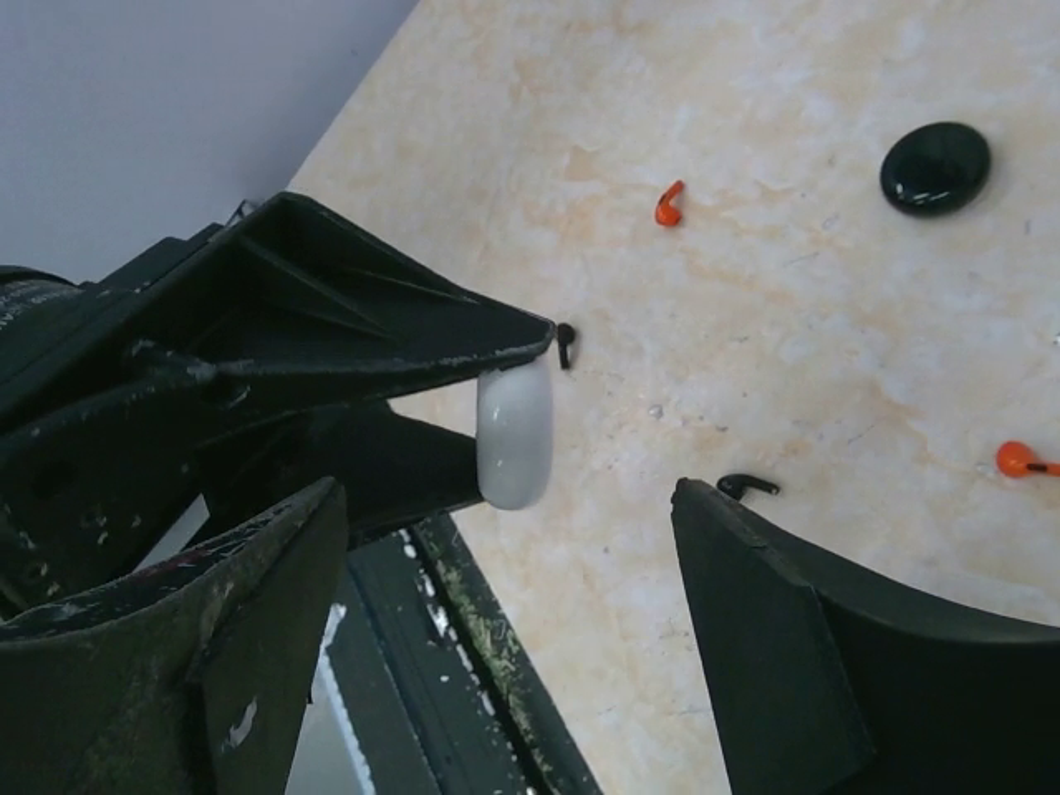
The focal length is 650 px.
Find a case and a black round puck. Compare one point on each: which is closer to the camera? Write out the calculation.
Case: at (515, 434), depth ≈ 16.2 cm
Black round puck: at (936, 166), depth ≈ 32.1 cm
Compare the depths: 16.2 < 32.1
Closer to the camera: case
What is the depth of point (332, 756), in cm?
48.0
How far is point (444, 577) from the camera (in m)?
0.477
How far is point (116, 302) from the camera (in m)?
0.131
